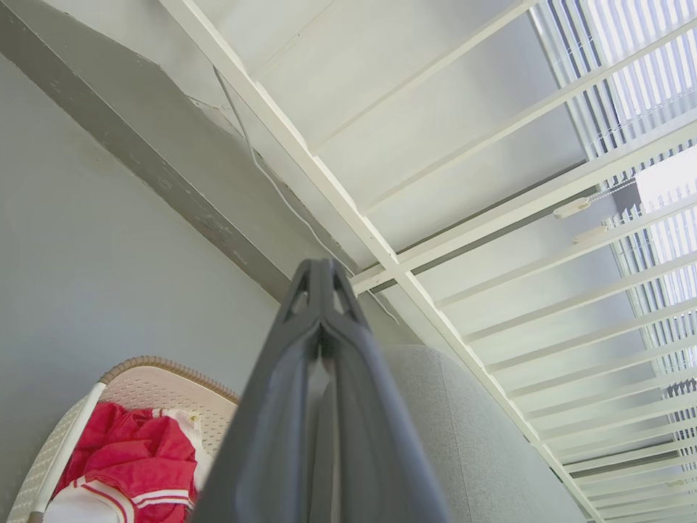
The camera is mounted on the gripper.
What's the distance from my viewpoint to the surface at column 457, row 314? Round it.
roughly 119 centimeters

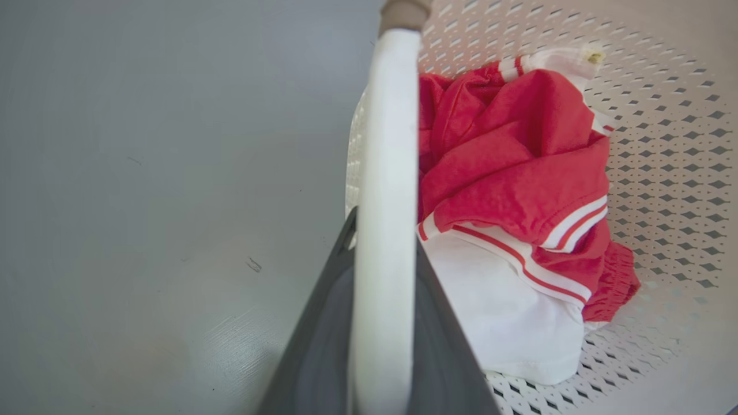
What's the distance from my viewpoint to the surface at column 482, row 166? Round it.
roughly 15 centimeters

